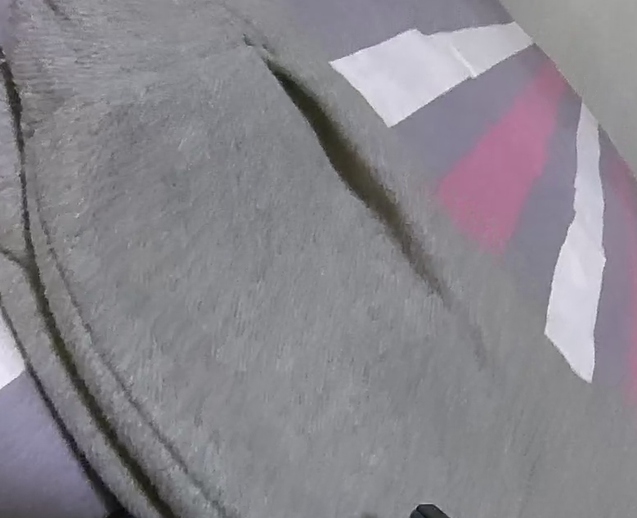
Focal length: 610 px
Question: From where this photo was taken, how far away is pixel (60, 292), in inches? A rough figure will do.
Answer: 5 inches

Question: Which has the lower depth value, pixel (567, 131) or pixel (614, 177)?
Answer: Pixel (567, 131)

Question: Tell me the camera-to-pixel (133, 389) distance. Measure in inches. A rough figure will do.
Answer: 5 inches

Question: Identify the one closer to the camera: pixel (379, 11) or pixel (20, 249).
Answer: Pixel (20, 249)

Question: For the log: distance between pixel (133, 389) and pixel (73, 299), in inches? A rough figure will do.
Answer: 1 inch

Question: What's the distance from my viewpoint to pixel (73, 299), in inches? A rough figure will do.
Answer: 5 inches

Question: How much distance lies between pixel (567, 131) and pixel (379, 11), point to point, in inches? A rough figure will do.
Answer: 18 inches

